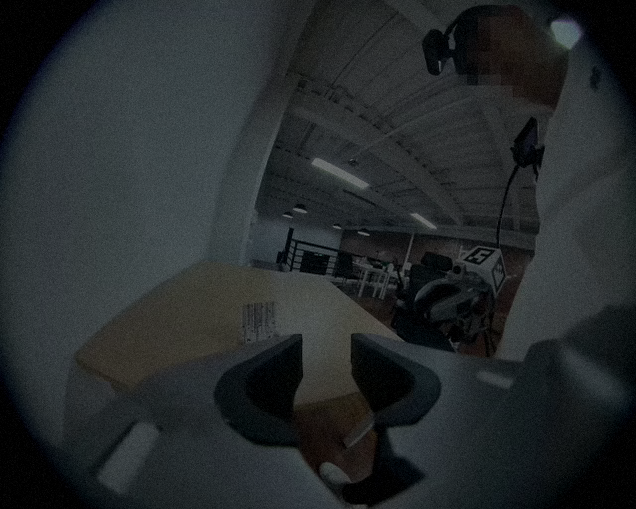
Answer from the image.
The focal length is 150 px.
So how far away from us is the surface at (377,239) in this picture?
5.07 m
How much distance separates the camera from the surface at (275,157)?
3.24 m
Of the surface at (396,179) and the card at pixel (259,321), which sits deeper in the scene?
the surface at (396,179)
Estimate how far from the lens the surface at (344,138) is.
2.29 m
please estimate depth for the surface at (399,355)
0.07 m
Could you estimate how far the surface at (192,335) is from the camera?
0.30 m
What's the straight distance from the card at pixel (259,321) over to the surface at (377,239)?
5.25 m
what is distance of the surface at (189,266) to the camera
0.73 m
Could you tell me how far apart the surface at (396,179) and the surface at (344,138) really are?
1.57 m
